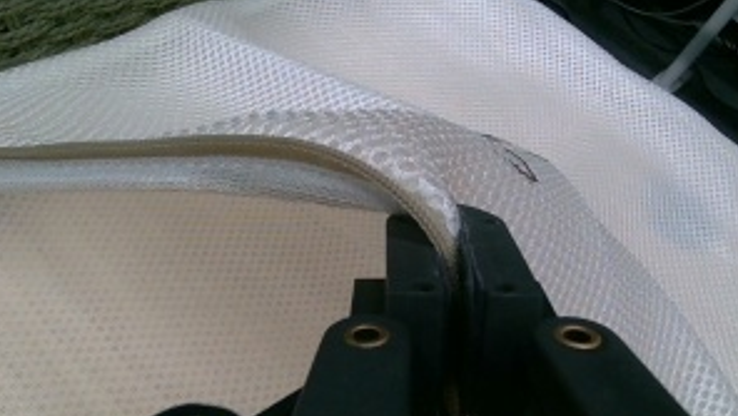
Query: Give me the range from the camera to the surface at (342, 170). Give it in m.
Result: around 0.127 metres
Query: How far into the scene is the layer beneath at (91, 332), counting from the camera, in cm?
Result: around 20.8 centimetres
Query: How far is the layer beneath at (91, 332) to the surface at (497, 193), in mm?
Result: around 160 millimetres
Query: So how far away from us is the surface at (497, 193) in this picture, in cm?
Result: around 17.5 centimetres
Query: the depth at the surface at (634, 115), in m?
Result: around 0.329 metres
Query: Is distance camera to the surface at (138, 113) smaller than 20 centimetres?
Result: no
